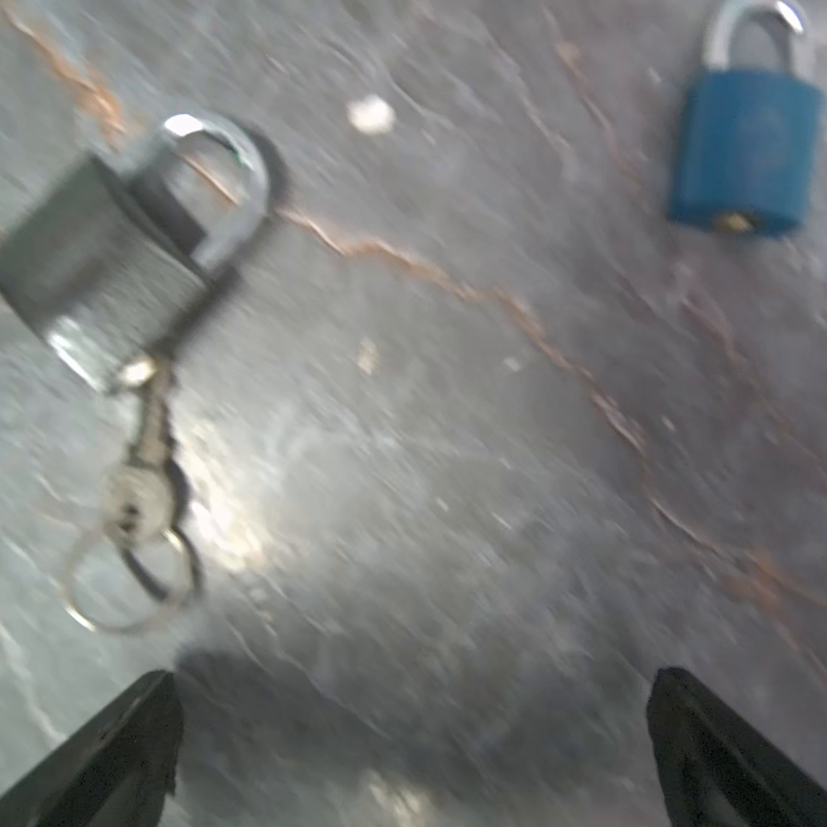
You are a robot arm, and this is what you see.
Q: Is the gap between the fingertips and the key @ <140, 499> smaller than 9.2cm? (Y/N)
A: Y.
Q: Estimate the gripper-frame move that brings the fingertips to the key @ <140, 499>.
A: 5.4cm left, 3.0cm up, 2.2cm forward.
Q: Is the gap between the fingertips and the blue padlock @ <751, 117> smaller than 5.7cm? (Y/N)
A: N.
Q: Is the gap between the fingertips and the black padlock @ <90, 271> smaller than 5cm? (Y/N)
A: N.
